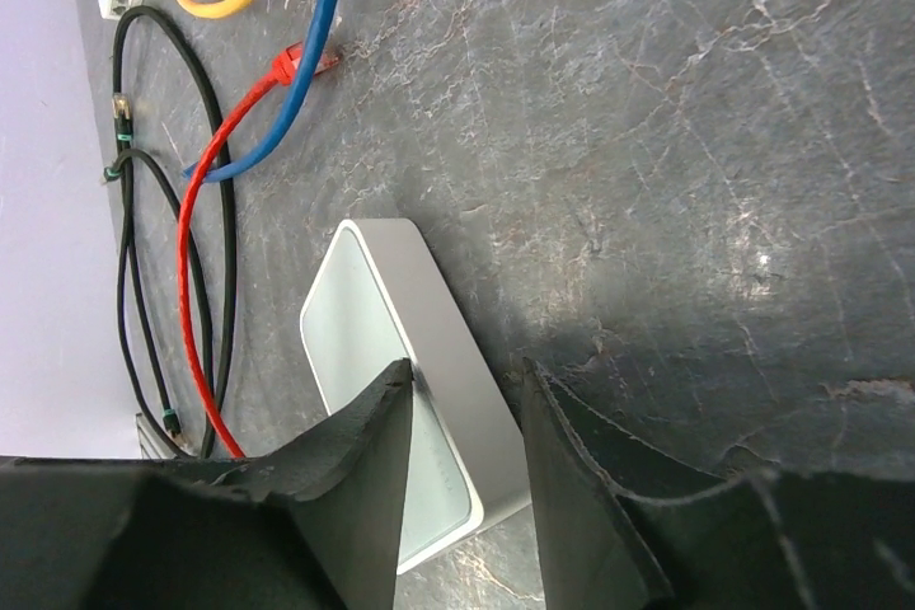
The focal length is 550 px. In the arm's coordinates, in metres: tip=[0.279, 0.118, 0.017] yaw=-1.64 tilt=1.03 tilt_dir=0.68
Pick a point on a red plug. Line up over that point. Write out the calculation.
Red plug: pixel (286, 62)
Going straight down, the gripper lands at: (468, 370)
Offset right in the image: about -0.117 m
Offset up in the image: about 0.099 m
Image right, in the arm's axes = (cos(yaw), sin(yaw)) = (cos(-1.64), sin(-1.64)) = (-0.069, -0.998)
Image up, in the arm's axes = (-sin(yaw), cos(yaw)) = (0.998, -0.069)
Move = offset right * image right + offset up * image up = -0.117 * (-0.069, -0.998) + 0.099 * (0.998, -0.069) = (0.107, 0.110) m
New position = tip + move = (0.279, 0.118) + (0.107, 0.110) = (0.386, 0.228) m
Length of the move = sqrt(0.107^2 + 0.110^2) = 0.153 m
Already lined up (within 0.02 m)? 0.153 >= 0.02, so no
